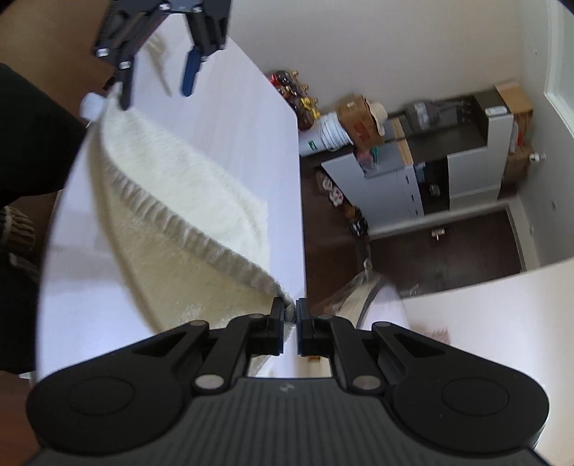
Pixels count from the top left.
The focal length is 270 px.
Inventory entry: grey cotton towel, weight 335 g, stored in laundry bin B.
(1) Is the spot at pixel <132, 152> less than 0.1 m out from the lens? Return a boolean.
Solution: false
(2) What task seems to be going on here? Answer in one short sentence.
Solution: A robot seems to be handling or folding a cloth on a table.
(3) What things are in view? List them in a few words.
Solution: Cloth, white table, black grippers, cluttered shelves
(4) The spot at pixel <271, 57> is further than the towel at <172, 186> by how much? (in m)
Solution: ~1.34 m
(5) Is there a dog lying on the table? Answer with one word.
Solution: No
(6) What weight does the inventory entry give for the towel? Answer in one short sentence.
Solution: The entry gives the towel's weight as 335 g.
